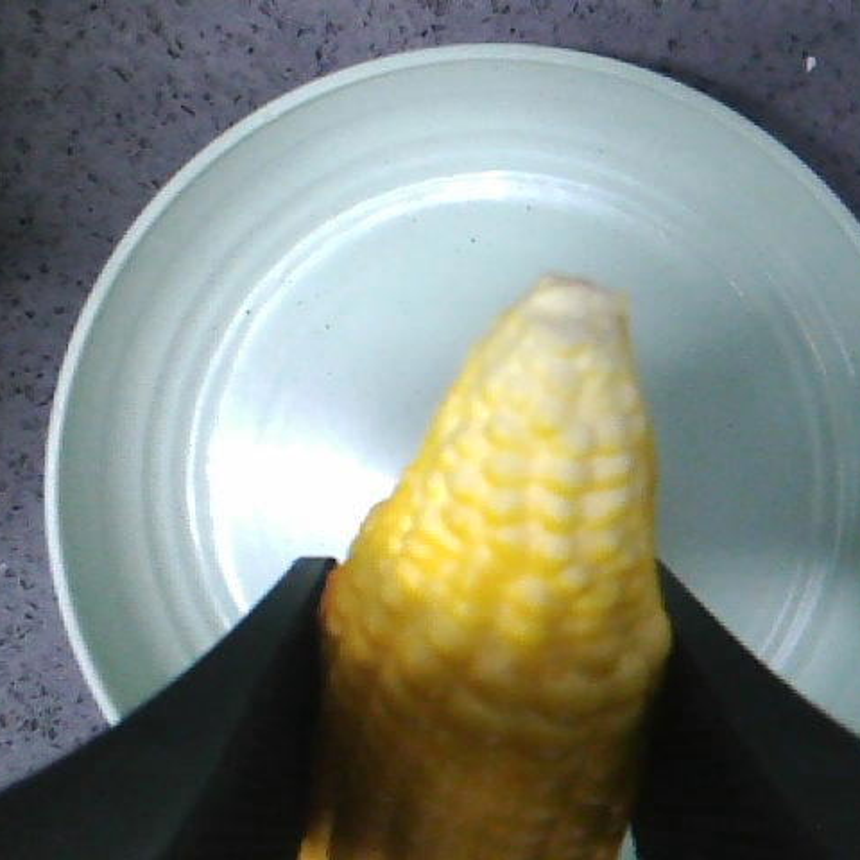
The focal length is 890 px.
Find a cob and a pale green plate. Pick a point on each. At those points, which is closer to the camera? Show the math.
Cob: pixel (495, 626), depth ≈ 8.7 cm
Pale green plate: pixel (280, 321), depth ≈ 21.4 cm
Depths: 8.7 < 21.4
Closer to the camera: cob
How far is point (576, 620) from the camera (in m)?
0.09
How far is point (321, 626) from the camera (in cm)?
10.0
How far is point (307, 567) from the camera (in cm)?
11.2
